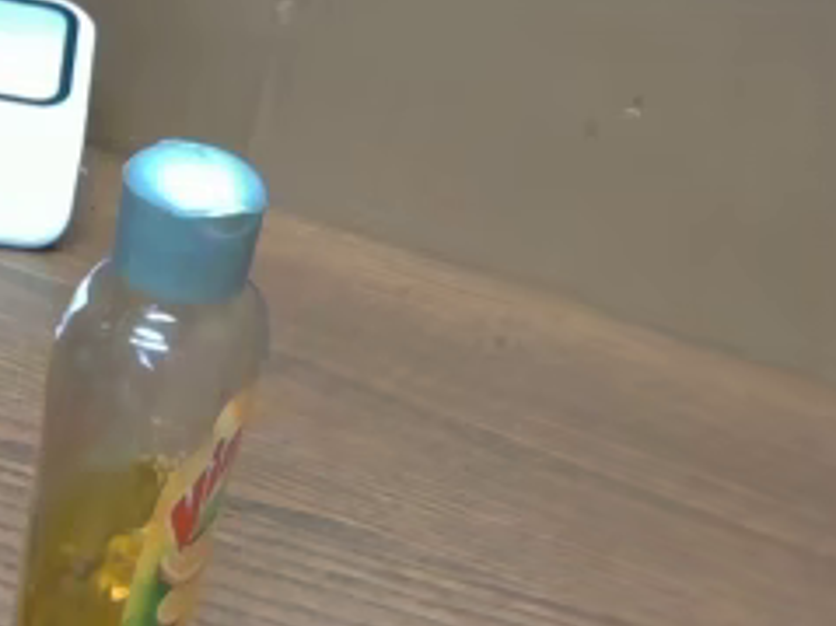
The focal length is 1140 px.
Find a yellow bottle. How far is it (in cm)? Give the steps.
Position in the image: (162, 330)
Edge pixels: (44, 444), (218, 487)
Span in the image = √((218 − 44)² + (487 − 444)²) = 179 px
Physical span ≈ 4.0 cm
Distance = focal length × physical span ÷ span in the image = 1140 × 4.0 ÷ 179 = 25.5 cm
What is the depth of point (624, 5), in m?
0.573
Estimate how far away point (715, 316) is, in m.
0.623
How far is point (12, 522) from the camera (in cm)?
36.8
